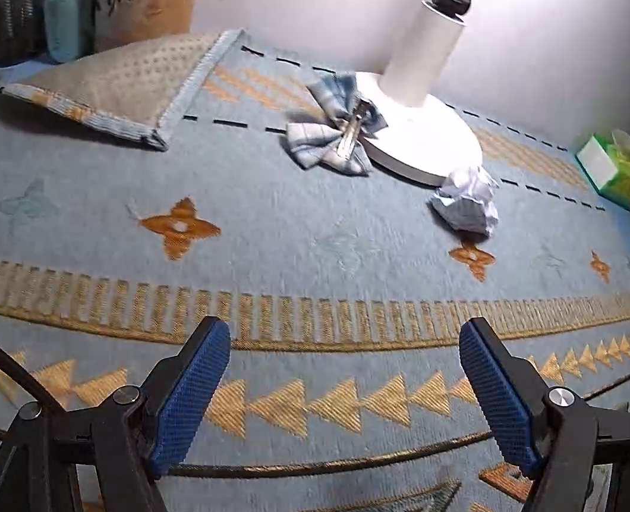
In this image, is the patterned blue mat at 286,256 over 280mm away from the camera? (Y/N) N
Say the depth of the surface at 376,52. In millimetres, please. 356mm
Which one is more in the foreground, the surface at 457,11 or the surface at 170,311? the surface at 170,311
